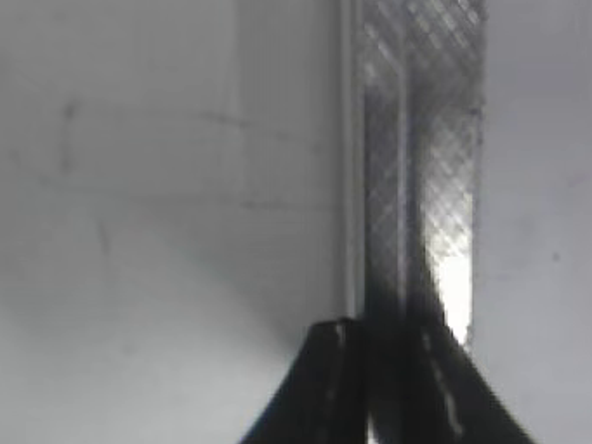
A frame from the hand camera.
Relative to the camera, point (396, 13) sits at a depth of 10.1cm.
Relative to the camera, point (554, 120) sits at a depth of 11.3cm.
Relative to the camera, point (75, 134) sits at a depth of 11.4cm.
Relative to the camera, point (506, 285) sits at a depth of 12.2cm.
